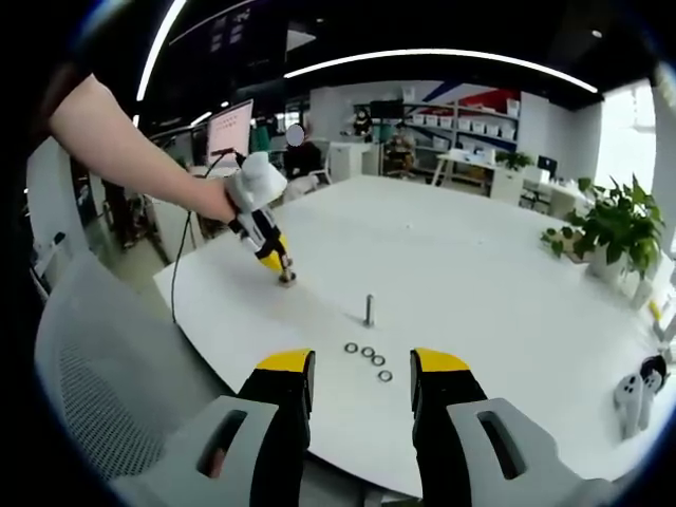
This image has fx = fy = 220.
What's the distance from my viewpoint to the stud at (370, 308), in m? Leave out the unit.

0.32

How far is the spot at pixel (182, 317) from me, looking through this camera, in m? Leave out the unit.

0.33

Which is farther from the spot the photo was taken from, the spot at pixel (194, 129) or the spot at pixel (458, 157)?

spot at pixel (194, 129)

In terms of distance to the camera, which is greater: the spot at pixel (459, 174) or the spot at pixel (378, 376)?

spot at pixel (459, 174)

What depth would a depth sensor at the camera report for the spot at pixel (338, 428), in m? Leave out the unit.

0.20

